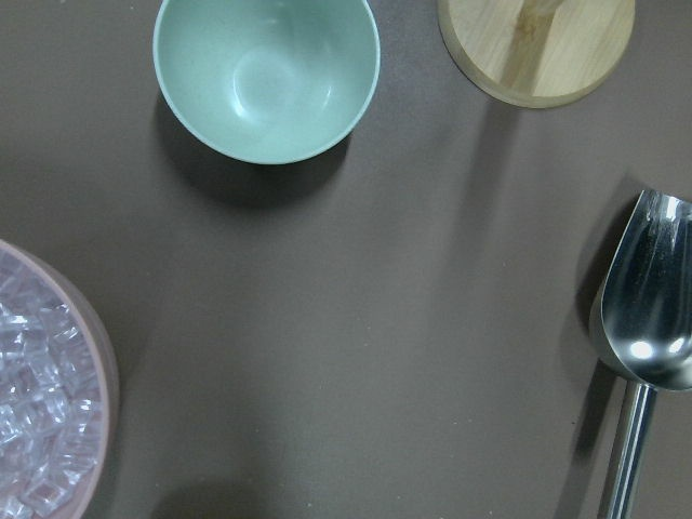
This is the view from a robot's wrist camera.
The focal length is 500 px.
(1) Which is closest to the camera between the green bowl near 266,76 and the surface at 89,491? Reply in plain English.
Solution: That's the surface at 89,491.
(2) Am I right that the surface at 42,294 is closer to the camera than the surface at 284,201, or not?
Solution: Yes
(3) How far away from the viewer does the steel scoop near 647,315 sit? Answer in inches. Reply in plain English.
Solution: I'd say 14.0 inches.
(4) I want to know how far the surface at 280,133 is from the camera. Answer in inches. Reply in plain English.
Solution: Depth: 13.5 inches.
